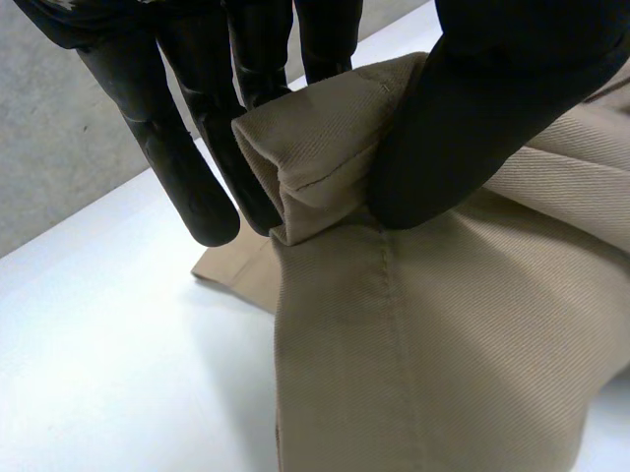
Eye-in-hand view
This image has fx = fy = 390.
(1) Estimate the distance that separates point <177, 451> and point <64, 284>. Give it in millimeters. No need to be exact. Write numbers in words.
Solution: Two hundred ninety-five millimetres.
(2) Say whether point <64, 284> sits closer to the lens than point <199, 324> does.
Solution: No.
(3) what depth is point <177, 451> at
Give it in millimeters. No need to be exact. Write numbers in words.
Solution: Two hundred nine millimetres.
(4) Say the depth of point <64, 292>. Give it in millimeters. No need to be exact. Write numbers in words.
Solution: Four hundred three millimetres.
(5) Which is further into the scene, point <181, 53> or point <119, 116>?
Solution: Point <119, 116>.
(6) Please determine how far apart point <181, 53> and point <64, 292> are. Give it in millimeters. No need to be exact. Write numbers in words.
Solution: Three hundred eighty-one millimetres.
